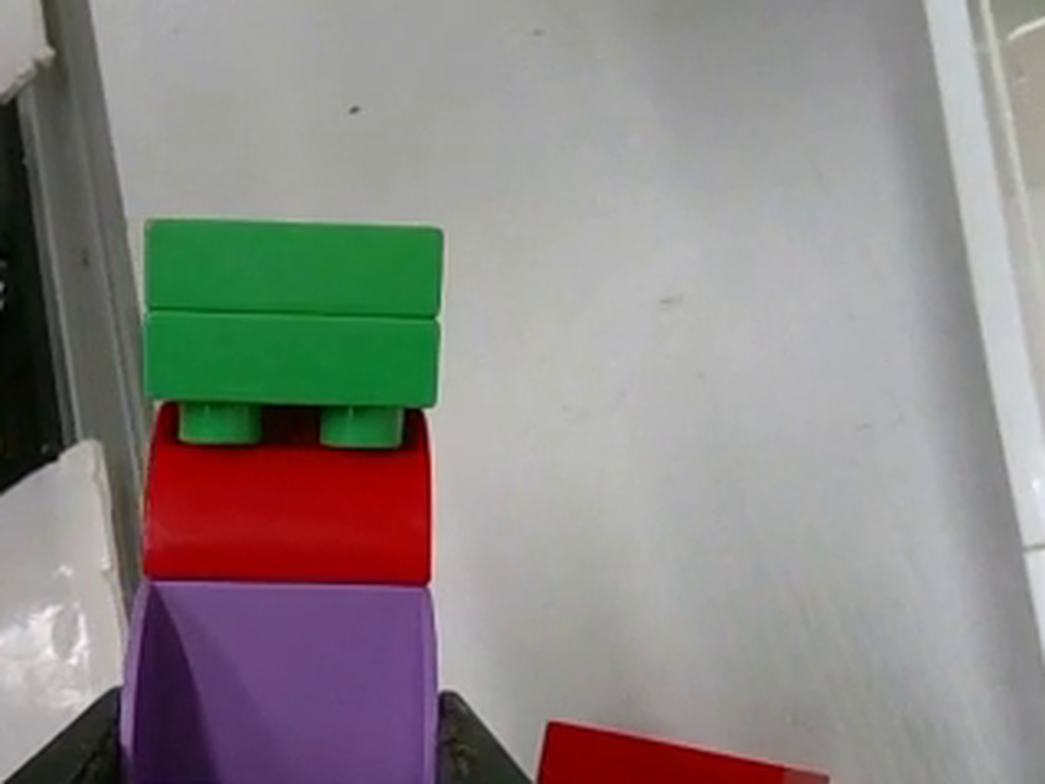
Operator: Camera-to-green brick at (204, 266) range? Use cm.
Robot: Approximately 13.4 centimetres
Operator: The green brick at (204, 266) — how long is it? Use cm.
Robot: Approximately 3.1 centimetres
